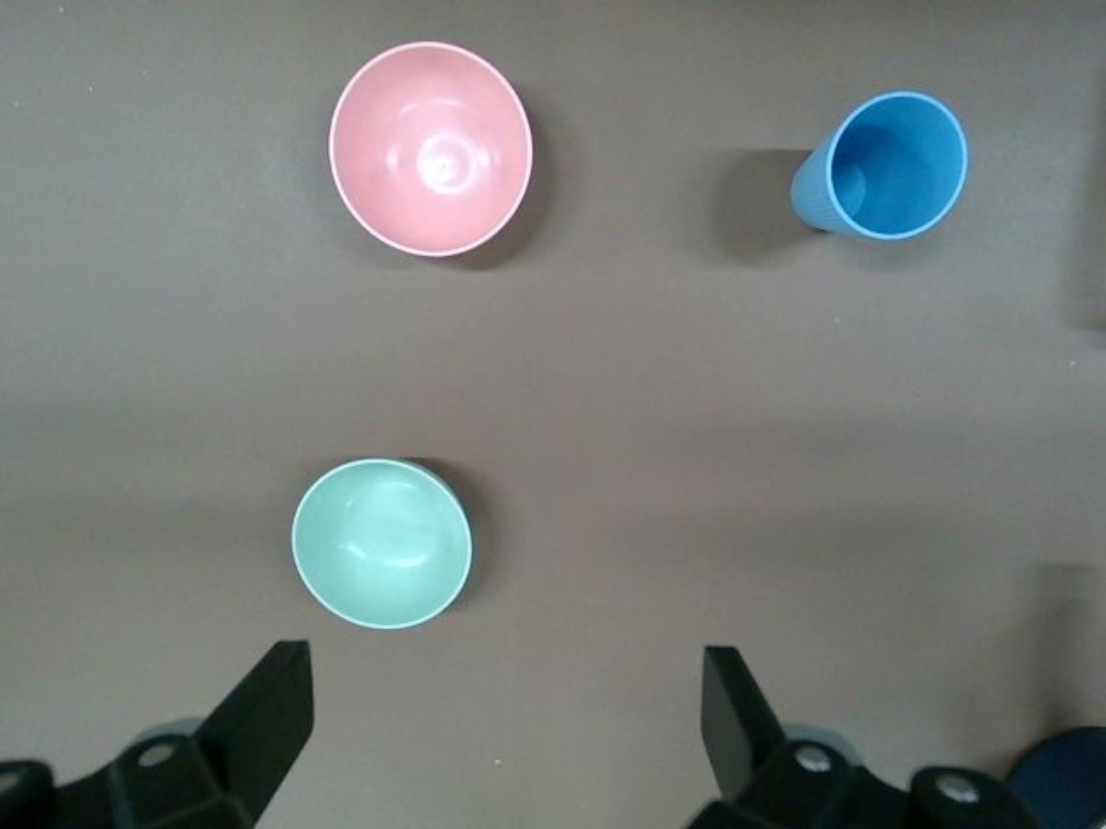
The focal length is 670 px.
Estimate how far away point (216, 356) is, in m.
0.529
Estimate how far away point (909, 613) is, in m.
0.559
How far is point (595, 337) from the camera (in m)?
0.520
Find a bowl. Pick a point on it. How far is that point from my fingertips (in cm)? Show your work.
Where the fingertips would meet: at (513, 660), depth ~ 16.4 cm
Bowl: at (432, 145), depth ~ 48.2 cm
Forward = object depth - fingertip depth = 48.2 - 16.4 = 31.8 cm
Right of the fingertips ~ -7.9 cm
Down from the fingertips ~ -25.6 cm
Distance = sqrt(forward**2 + right**2 + down**2) = sqrt(31.8**2 + (-7.9)**2 + (-25.6)**2) = 41.6 cm
